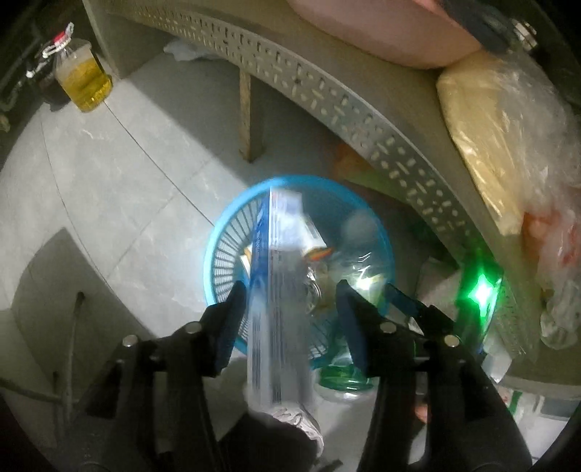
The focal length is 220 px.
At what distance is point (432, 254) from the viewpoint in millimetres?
540

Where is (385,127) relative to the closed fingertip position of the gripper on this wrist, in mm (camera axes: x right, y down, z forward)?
(76, -119, 27)

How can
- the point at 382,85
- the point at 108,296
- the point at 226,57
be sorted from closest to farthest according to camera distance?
the point at 382,85
the point at 226,57
the point at 108,296

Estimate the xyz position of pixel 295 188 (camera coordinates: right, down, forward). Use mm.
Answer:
(4, -57, 303)

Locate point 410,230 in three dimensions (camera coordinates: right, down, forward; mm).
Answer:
(320, 0, 545)

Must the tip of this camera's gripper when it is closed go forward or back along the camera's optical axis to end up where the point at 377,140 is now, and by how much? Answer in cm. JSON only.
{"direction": "forward", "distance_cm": 4.3}

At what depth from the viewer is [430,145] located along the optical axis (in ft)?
0.495

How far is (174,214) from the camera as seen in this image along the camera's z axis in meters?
0.456

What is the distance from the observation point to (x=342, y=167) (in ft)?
1.338

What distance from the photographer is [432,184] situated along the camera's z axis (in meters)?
0.163

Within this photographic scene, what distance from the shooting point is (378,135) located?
0.169 meters

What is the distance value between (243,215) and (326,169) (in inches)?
12.18

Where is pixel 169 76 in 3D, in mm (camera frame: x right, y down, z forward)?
(-401, -503, 514)

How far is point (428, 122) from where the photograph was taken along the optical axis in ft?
0.508

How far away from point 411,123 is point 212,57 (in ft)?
2.319

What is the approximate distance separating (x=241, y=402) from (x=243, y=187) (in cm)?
51.5

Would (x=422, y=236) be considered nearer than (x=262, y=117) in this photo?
No

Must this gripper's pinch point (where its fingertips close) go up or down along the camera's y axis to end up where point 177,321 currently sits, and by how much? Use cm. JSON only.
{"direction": "down", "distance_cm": 16.6}

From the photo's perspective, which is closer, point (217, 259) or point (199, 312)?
point (217, 259)

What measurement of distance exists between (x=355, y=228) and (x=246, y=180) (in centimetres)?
28.5

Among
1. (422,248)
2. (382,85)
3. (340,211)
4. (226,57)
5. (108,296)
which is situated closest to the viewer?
(382,85)

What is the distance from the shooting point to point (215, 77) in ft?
1.763

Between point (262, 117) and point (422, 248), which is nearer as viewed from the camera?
point (262, 117)

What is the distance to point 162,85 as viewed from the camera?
0.505 m

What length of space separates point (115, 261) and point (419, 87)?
0.645 m

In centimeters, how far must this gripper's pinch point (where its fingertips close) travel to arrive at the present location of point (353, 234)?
23.0

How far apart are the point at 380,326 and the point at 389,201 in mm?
525
